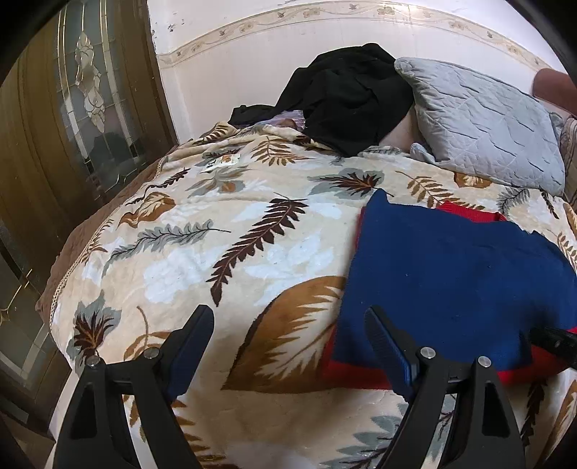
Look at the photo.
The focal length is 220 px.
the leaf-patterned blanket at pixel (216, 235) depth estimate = 30.4 centimeters
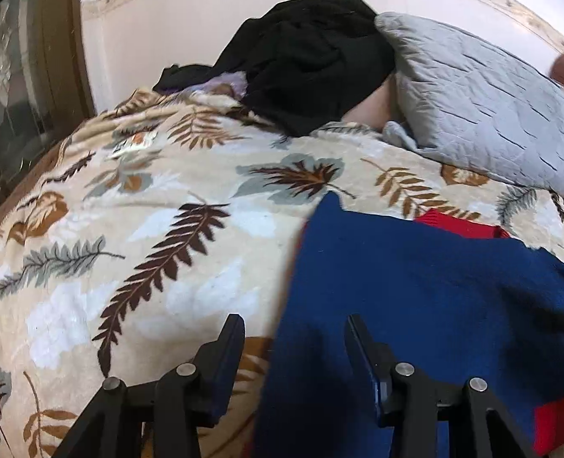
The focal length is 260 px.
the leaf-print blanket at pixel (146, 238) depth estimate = 24.6 centimeters
